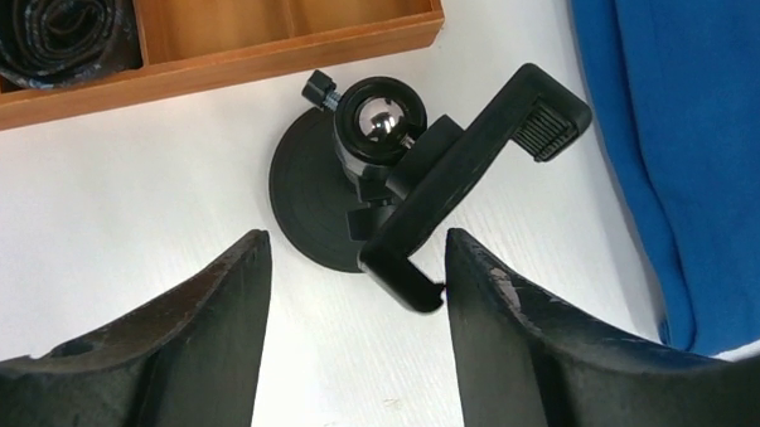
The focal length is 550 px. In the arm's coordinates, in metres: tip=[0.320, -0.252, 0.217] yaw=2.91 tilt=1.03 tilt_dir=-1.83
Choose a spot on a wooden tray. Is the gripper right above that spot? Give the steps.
Wooden tray: pixel (231, 0)
Spot straight below the gripper: (356, 240)
Offset right in the image ~ -0.075 m
Offset up in the image ~ 0.162 m
Image right, in the arm's axes = (cos(yaw), sin(yaw)) = (cos(2.91), sin(2.91)) = (-0.973, 0.230)
Image up, in the arm's axes = (-sin(yaw), cos(yaw)) = (-0.230, -0.973)
Move = offset right * image right + offset up * image up = -0.075 * (-0.973, 0.230) + 0.162 * (-0.230, -0.973) = (0.036, -0.175) m
Goal = tip + move = (0.320, -0.252) + (0.036, -0.175) = (0.356, -0.427) m
Length of the move = sqrt(0.036**2 + (-0.175)**2) = 0.179 m
Lined up (within 0.02 m)? 0.179 >= 0.02, so no
